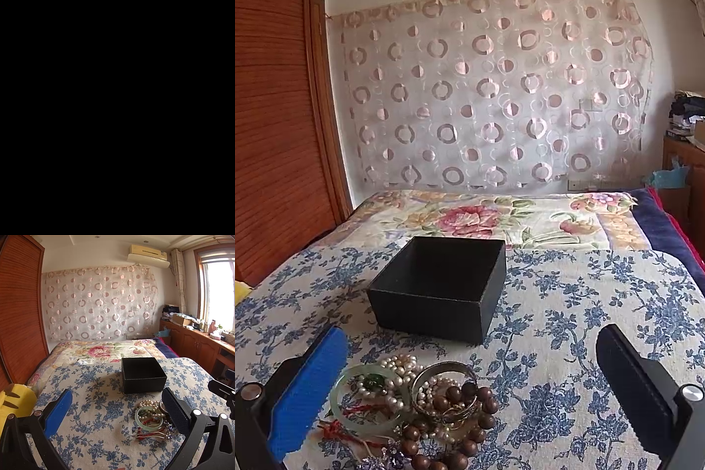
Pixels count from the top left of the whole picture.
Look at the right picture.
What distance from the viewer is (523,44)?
177.4 cm

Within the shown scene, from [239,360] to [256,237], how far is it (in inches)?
32.01

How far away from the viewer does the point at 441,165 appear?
2.256m

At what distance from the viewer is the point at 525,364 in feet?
0.885

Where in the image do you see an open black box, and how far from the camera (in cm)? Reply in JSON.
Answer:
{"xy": [443, 288], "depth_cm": 40.7}

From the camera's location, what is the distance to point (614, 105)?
71.51 inches

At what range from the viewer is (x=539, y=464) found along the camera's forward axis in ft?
0.574

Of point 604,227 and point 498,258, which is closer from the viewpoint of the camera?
point 498,258

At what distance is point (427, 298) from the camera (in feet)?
0.951

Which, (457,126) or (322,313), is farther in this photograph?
(457,126)

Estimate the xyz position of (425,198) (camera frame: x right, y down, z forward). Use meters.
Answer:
(-0.229, -0.186, 1.543)

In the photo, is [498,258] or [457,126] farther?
[457,126]

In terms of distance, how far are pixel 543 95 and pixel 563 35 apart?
47.6 centimetres

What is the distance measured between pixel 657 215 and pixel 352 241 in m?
1.271

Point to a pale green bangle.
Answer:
(365, 398)

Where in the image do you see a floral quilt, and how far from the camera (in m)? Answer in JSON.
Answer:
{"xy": [497, 215], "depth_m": 1.336}

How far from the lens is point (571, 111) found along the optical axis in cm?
192.4

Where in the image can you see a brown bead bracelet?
(452, 444)

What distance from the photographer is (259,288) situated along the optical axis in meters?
0.432

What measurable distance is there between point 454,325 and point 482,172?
2.011m

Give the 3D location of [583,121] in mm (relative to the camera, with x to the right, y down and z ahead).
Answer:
(796, -796, 1930)
